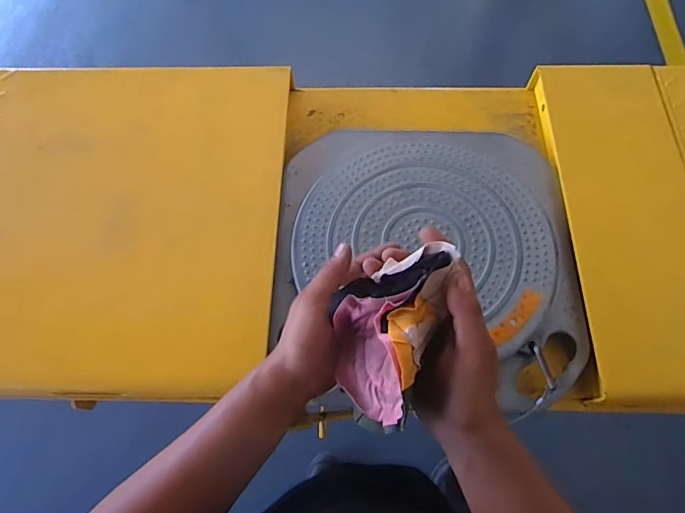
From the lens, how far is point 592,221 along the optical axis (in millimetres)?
679

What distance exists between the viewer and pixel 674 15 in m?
2.165

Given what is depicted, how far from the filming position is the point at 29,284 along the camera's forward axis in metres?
0.566

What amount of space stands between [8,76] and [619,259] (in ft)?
3.186

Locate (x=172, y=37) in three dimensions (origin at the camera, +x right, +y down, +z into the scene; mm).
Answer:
(-912, -1176, 2432)

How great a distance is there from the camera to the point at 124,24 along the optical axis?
2266mm

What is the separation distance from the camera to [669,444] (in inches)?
49.48

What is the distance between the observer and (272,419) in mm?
409

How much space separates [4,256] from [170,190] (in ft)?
0.735

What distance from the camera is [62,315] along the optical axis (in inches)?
21.74

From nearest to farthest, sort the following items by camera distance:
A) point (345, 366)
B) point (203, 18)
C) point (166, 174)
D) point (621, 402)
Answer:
point (345, 366)
point (621, 402)
point (166, 174)
point (203, 18)

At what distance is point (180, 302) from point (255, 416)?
0.764ft

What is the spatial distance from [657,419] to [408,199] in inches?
46.00

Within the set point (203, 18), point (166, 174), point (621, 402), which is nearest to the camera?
point (621, 402)

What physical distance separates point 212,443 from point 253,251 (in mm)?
262

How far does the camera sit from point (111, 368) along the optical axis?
21.66 inches

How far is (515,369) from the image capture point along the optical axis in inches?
21.04

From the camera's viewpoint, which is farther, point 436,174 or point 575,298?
point 436,174

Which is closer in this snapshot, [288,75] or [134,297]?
[134,297]

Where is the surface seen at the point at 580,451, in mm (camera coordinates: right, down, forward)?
(781, 640, 1488)

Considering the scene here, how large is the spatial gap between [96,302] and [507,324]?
19.64 inches

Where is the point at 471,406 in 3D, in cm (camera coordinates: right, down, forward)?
(9.3, 10.8, 32.6)

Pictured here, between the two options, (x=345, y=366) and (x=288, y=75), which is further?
(x=288, y=75)
